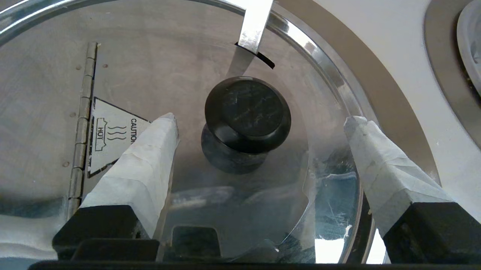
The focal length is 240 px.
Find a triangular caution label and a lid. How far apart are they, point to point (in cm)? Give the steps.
Triangular caution label: pixel (112, 139), depth ≈ 14.7 cm
Lid: pixel (150, 67), depth ≈ 17.2 cm
Gap across the image ≈ 5.3 cm
Depth gap = 17.2 − 14.7 = 2.5 cm
Total distance = √(gap across the image² + depth gap²) = √(5.3² + 2.5²) = 5.9 cm
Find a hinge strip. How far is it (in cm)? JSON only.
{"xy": [80, 112], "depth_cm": 14.8}
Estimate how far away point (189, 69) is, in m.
0.177
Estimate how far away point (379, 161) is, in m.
0.107
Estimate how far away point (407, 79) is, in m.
0.204
